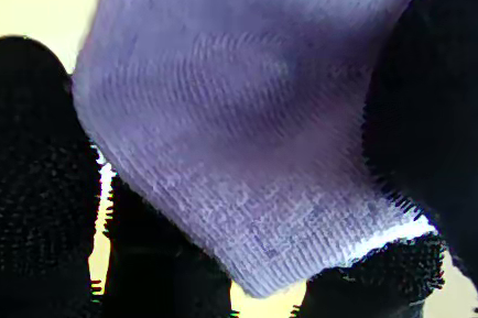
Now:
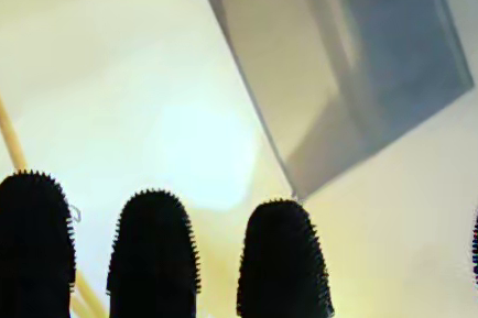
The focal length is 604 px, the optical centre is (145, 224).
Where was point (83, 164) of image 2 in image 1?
out of view
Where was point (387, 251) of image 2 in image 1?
hidden
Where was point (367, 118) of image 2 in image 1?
hidden
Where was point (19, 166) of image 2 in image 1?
out of view
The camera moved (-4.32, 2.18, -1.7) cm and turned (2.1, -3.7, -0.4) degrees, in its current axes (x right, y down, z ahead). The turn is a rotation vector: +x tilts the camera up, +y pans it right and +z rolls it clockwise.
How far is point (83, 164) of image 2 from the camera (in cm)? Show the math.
In image 1: out of view, so can't triangulate
Estimated depth ≈ 58.4 cm
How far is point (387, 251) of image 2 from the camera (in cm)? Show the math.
In image 1: hidden, so can't triangulate
Estimated depth ≈ 77.5 cm
